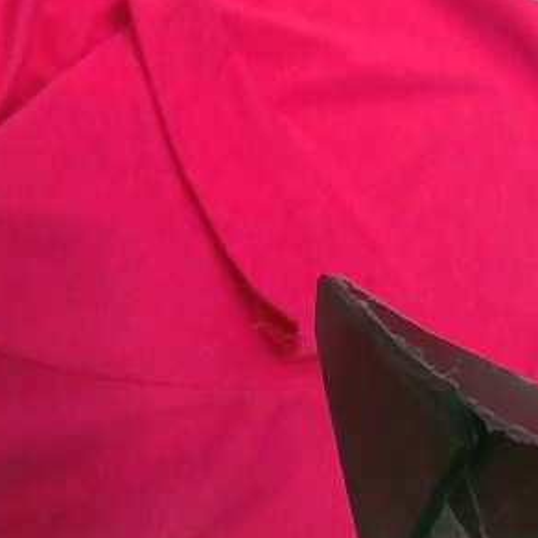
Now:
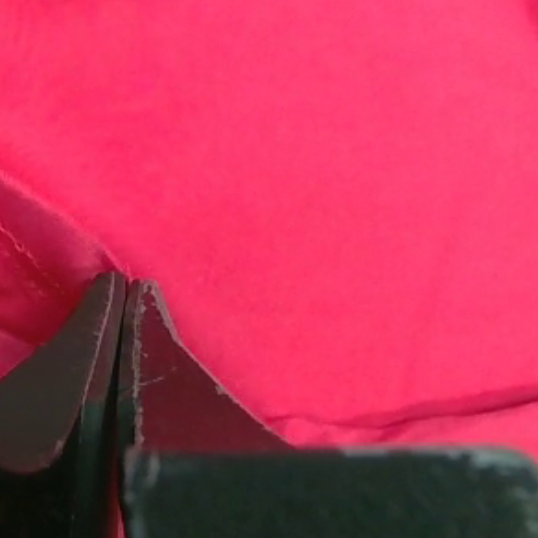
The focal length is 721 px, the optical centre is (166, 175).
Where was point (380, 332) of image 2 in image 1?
[514, 336]
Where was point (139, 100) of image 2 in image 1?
[396, 156]
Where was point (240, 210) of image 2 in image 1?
[442, 235]
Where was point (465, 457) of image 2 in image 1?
on the gripper
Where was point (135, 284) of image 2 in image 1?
on the gripper
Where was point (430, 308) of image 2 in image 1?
out of view
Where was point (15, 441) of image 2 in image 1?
on the gripper
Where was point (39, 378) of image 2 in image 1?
on the gripper
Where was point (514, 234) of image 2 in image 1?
out of view
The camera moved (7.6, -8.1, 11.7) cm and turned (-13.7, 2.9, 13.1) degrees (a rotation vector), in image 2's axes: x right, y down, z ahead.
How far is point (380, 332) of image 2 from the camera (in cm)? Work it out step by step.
In image 1: (514, 336)
Lens distortion: small
With the camera's turn undone = (514, 336) rotated by (13.7, -2.9, -13.1) degrees = (474, 85)
Parallax in y = 85 − 332 = -247 px
Pixels from centre = 85 − 175 = -90 px
Depth = (focal length × move down − pixels from centre × move ahead) ÷ parallax = (721 × (-8.1) − (-90) × 11.7) ÷ (-247) = (-5840.1 − (-1053)) ÷ (-247) = -4787.1 ÷ (-247) = 19.4 cm
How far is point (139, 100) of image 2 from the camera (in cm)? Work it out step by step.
In image 1: (396, 156)
Lens distortion: small
With the camera's turn undone = (396, 156) rotated by (13.7, -2.9, -13.1) degrees = (335, -68)
Parallax in x = 335 − 139 = 196 px
Pixels from centre = 335 − 166 = 169 px
Depth = (focal length × move right − pixels from centre × move ahead) ÷ parallax = (721 × 7.6 − 169 × 11.7) ÷ 196 = (5479.6 − 1977.3) ÷ 196 = 3502.3 ÷ 196 = 17.9 cm
